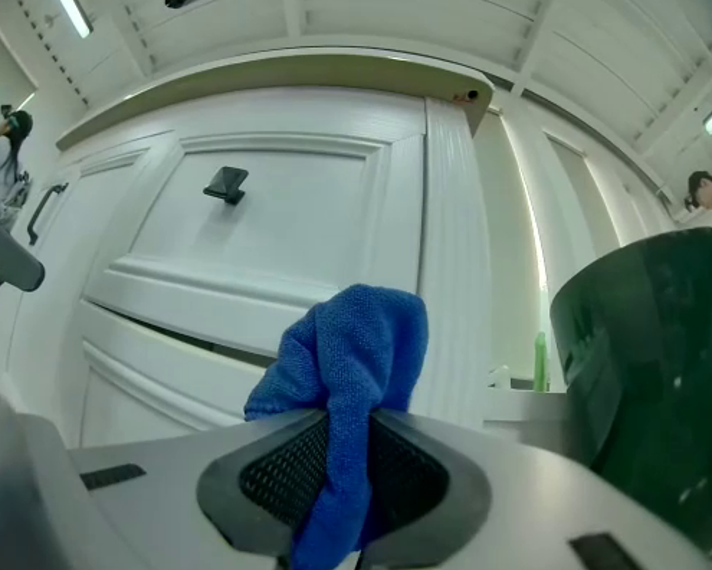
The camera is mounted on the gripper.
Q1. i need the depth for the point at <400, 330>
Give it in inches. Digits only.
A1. 4.3

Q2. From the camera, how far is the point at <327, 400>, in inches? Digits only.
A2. 3.8

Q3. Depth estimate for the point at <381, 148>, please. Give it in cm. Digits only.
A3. 17.9

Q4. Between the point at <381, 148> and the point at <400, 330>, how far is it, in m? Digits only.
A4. 0.161

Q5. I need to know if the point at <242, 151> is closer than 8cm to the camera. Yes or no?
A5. no

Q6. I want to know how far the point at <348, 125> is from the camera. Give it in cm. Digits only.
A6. 19.0

